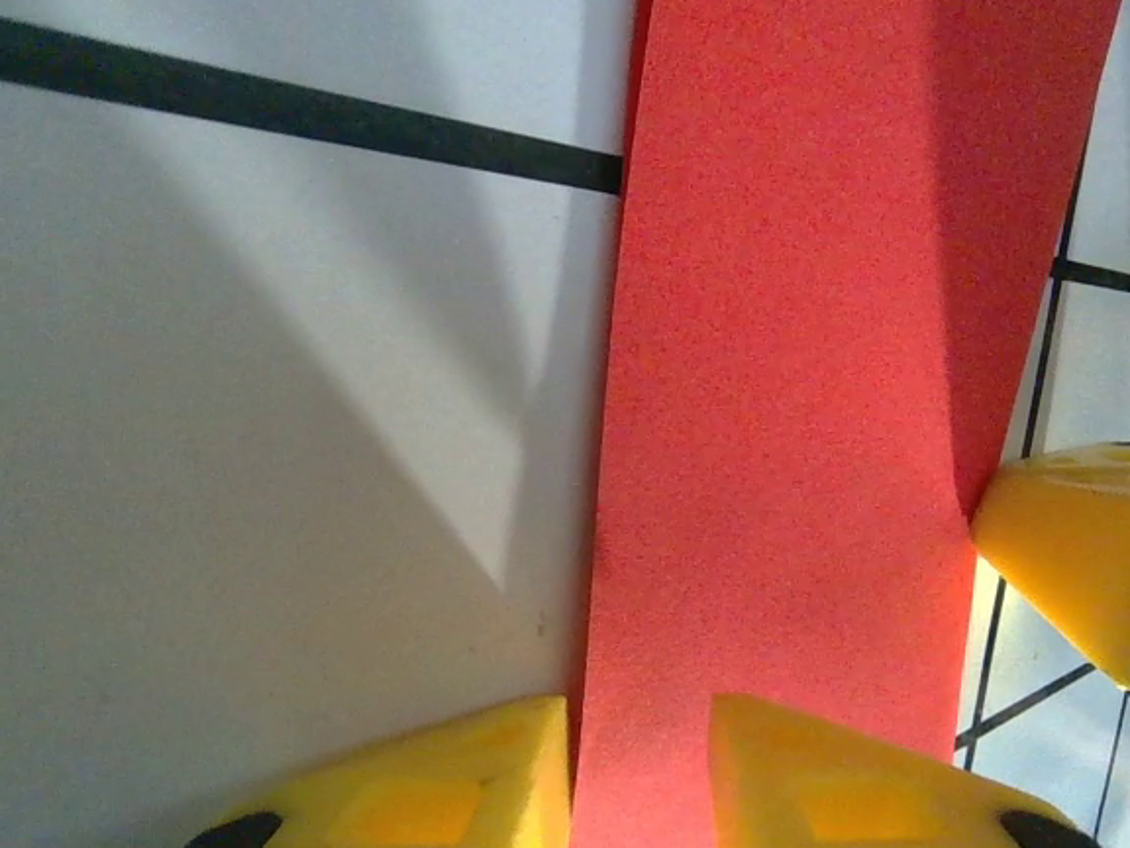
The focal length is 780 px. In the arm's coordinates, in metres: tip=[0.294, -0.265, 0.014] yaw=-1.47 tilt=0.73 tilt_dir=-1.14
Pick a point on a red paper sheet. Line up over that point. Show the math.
Red paper sheet: at (856, 142)
Spot straight below the gripper: (617, 716)
Offset right in the picture ~ 0.039 m
Offset up in the picture ~ 0.069 m
Picture right, in the arm's axes = (cos(yaw), sin(yaw)) = (cos(-1.47), sin(-1.47)) = (0.101, -0.995)
Picture up, in the arm's axes = (-sin(yaw), cos(yaw)) = (0.995, 0.101)
Move = offset right * picture right + offset up * picture up = 0.039 * (0.101, -0.995) + 0.069 * (0.995, 0.101) = (0.073, -0.032) m
Goal = tip + move = (0.294, -0.265) + (0.073, -0.032) = (0.367, -0.297) m
Distance to move = sqrt(0.073**2 + (-0.032)**2) = 0.080 m
Lined up before moving (within 0.02 m)? 0.080 >= 0.02, so no
